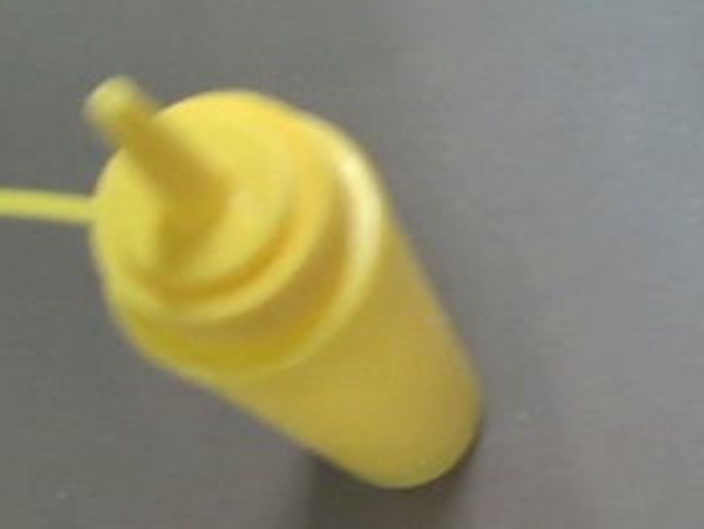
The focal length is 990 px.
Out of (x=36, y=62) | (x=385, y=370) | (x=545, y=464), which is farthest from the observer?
(x=36, y=62)

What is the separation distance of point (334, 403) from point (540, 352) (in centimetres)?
11.5

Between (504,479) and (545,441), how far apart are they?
1.6 centimetres

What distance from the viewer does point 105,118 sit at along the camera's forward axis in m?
0.127

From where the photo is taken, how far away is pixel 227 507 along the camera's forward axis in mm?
290

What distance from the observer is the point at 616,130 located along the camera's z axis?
298mm

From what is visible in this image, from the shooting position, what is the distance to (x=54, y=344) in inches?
12.75

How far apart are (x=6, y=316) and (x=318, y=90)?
0.126m

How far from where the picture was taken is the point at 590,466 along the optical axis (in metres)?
0.265

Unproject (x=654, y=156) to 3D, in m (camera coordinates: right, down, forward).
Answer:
(0.092, -0.033, 0.292)

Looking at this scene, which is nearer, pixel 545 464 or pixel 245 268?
pixel 245 268

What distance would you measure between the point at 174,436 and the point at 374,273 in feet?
0.533

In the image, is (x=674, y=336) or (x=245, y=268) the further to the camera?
(x=674, y=336)

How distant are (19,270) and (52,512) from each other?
0.082 m

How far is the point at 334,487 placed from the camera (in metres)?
0.283

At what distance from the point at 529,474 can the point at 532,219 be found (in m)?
0.077

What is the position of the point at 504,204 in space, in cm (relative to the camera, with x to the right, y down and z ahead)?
(4.7, -1.8, 29.9)

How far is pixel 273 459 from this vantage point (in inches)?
11.45

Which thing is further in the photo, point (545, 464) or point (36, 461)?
point (36, 461)

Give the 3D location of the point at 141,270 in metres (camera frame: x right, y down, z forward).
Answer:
(-0.031, 0.001, 0.149)

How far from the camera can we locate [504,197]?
0.986 ft

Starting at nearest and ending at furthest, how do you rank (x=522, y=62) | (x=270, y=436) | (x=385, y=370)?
(x=385, y=370)
(x=270, y=436)
(x=522, y=62)

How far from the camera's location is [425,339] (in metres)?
0.202
